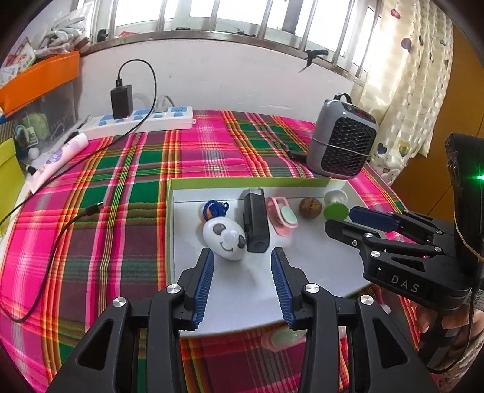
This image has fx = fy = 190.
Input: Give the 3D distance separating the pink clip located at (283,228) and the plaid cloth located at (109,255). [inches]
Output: 7.2 in.
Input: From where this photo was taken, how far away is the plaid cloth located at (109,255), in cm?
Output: 14.2 cm.
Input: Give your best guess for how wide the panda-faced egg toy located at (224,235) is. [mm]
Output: 42 mm.
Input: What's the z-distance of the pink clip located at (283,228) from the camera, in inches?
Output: 7.9 in.
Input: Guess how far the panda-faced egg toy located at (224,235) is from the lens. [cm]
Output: 15.6 cm.
